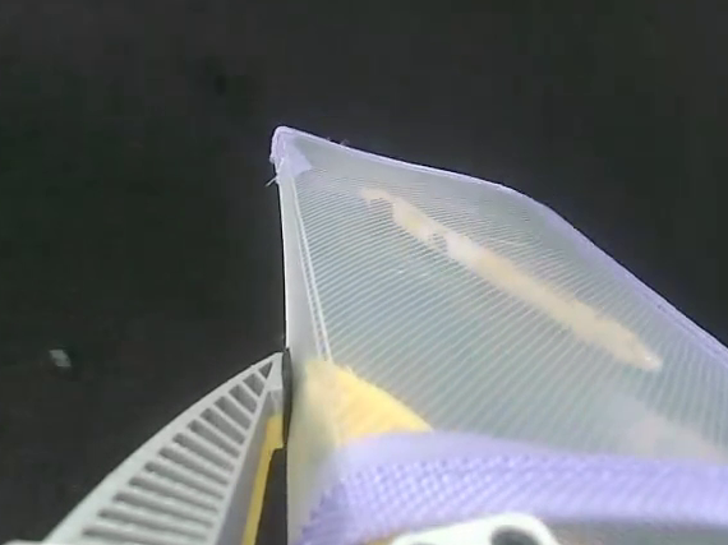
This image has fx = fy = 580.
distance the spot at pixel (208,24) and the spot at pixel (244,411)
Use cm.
21.0 cm.
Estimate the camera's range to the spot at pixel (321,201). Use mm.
238 mm.
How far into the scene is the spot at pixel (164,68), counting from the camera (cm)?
25.6 cm.
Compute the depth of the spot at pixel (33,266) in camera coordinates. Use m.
0.241 m.
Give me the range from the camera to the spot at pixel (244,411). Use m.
0.109 m.
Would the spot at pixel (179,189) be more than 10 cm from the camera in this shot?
Yep.
